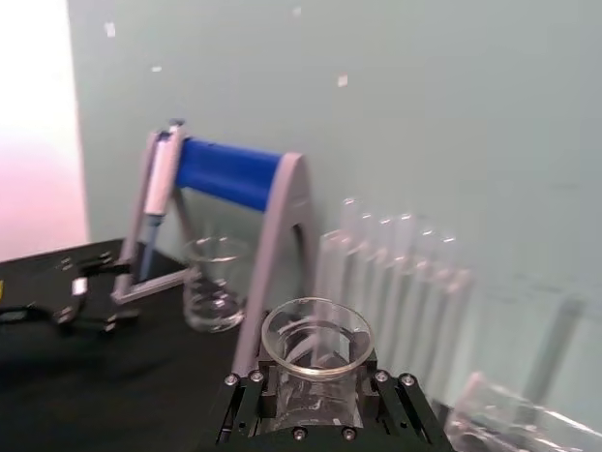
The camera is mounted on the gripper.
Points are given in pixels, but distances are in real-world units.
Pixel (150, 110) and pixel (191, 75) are 14.9 cm apart.
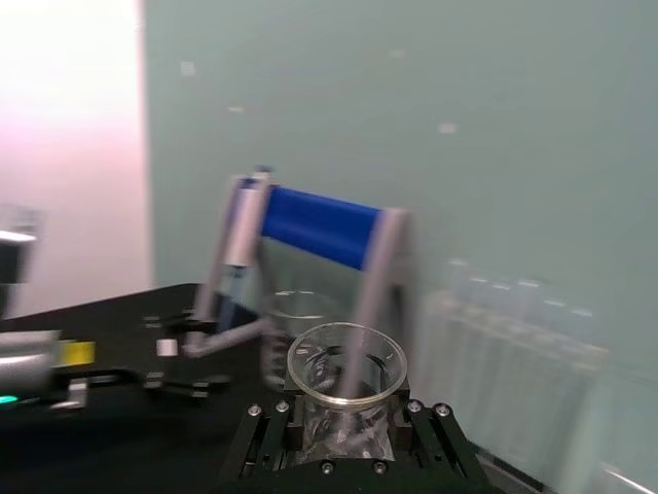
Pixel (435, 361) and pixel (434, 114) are 27.9 cm apart.
